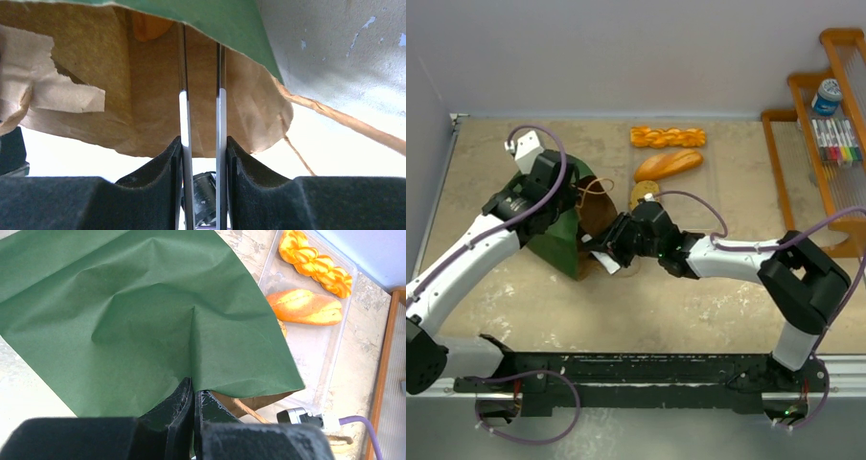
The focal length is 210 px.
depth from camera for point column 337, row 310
Roughly 17.0 inches
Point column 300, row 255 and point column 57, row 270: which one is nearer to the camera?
Point column 57, row 270
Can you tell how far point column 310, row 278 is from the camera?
Roughly 18.3 inches
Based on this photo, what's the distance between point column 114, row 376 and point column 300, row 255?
Roughly 16.2 inches
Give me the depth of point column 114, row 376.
Roughly 7.8 inches
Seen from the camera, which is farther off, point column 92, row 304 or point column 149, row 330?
Point column 92, row 304
